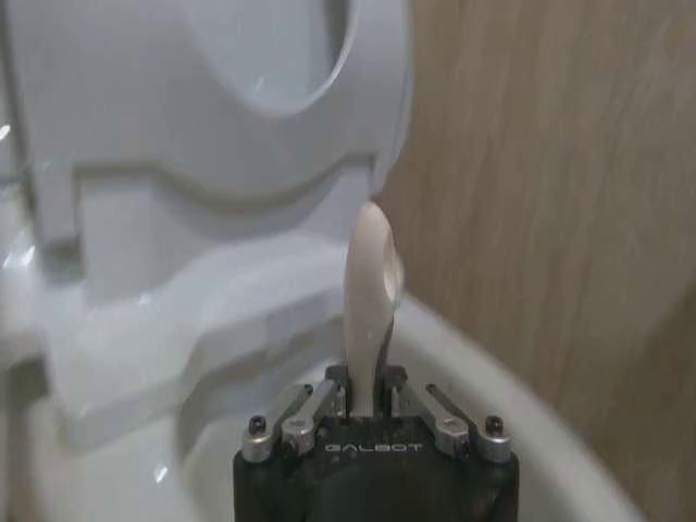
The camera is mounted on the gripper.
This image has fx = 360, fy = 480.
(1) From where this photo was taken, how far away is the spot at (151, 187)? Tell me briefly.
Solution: Estimated at 29.8 centimetres.
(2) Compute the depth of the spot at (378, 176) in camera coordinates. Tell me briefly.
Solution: 48.9 centimetres.
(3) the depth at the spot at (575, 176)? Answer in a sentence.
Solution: It's about 58.5 centimetres away.
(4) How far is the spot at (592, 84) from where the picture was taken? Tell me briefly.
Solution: Estimated at 54.3 centimetres.
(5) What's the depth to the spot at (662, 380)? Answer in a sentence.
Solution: It's 54.6 centimetres away.
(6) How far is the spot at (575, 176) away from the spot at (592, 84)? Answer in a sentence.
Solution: It's about 10.9 centimetres.
